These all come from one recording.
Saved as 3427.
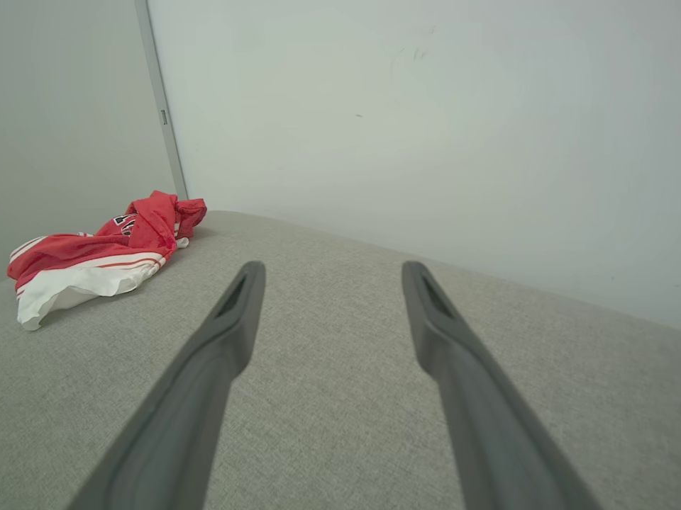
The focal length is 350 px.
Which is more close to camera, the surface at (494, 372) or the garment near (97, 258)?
the surface at (494, 372)
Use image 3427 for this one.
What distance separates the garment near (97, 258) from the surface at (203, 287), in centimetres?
14.8 centimetres
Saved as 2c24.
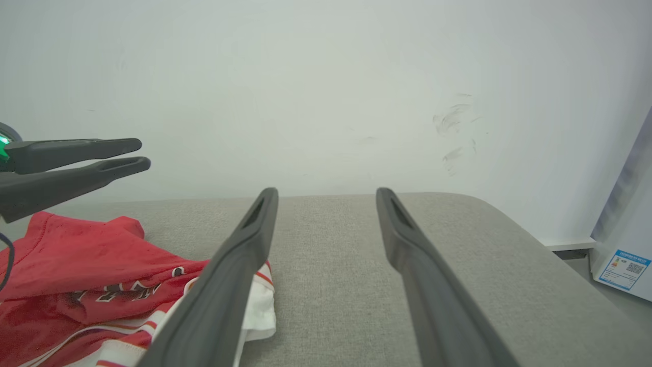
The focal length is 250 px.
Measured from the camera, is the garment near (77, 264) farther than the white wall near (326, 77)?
no
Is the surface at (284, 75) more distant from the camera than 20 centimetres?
yes
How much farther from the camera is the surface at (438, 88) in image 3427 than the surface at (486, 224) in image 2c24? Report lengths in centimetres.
13.7 centimetres
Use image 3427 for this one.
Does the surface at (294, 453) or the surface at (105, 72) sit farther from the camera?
the surface at (105, 72)
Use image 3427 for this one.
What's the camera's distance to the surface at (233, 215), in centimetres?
65.2 centimetres
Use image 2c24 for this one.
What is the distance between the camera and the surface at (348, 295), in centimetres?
26.0 centimetres
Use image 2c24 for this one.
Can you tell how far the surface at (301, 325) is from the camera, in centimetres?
23.1 centimetres
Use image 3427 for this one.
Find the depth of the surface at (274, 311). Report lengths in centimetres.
34.3 centimetres
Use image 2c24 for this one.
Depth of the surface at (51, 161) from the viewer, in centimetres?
14.9 centimetres
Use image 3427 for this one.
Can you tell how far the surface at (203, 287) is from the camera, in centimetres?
38.7 centimetres
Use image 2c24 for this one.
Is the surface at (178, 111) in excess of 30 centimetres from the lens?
yes
